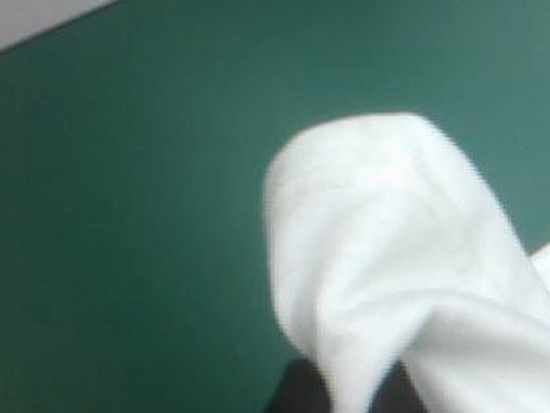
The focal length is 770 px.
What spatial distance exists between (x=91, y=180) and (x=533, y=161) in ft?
0.62

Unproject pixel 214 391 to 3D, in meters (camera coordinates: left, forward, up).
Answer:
(0.023, 0.299, -0.071)

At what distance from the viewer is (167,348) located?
311mm

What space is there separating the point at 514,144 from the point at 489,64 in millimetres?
41

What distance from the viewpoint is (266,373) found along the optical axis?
29.7 cm

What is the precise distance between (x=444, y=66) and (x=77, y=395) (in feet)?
0.67

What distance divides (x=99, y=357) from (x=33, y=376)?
27 millimetres

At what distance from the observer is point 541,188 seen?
305 millimetres

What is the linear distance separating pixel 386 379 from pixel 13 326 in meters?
0.26

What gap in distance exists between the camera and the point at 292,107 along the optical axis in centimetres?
34.5

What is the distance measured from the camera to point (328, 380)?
0.341ft

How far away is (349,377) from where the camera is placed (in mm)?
102

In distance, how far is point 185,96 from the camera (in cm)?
35.9

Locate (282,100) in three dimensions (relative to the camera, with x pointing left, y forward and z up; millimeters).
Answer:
(-3, 348, 47)

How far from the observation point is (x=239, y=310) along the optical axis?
310 mm

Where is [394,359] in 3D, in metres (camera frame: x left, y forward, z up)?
(-0.016, 0.104, -0.021)

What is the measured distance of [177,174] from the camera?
1.124 feet

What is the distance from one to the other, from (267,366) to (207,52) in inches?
6.01
